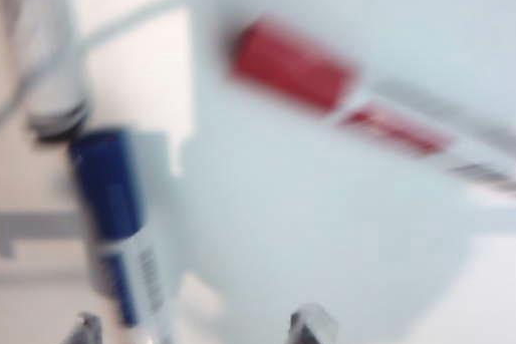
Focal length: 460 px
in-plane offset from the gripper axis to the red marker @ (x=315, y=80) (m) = 0.028 to the right, 0.031 up
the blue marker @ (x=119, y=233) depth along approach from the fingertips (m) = 0.045
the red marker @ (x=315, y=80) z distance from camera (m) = 0.123
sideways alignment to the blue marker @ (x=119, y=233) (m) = 0.030 to the left
